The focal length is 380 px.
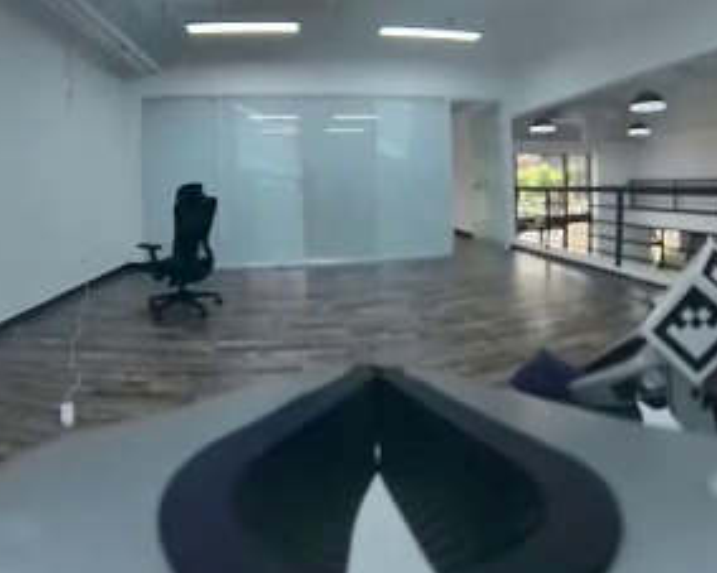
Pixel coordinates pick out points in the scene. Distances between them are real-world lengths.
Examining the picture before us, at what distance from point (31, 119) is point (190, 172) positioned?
2.148 meters

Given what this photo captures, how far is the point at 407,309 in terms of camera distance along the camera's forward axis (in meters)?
3.290

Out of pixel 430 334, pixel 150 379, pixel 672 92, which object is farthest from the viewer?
pixel 672 92

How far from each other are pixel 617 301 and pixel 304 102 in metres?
4.245

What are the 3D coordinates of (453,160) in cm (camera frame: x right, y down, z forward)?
(136.7, -177.1, 515.0)

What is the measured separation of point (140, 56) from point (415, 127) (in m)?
3.618

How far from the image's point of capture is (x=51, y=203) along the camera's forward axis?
299.2 cm

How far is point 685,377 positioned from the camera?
0.262 metres

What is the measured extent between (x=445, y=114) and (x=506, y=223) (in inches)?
70.86

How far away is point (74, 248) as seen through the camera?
11.216 ft

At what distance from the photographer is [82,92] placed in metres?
3.201

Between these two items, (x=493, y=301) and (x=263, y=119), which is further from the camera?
(x=263, y=119)

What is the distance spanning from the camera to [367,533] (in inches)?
14.89

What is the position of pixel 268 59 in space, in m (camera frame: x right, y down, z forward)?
(-1.220, -2.947, 4.369)

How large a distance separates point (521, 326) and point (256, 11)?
4785 mm

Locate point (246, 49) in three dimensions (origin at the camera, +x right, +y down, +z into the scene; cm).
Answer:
(-153.4, -307.6, 429.6)

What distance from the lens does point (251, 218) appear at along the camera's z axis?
15.730 feet

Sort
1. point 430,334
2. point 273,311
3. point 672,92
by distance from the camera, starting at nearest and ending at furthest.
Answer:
point 430,334 → point 273,311 → point 672,92

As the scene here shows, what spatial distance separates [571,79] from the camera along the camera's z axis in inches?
141.35

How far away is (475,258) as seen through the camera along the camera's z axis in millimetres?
5030

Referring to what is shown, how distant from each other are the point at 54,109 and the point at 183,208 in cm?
178.2

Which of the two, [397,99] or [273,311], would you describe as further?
[397,99]
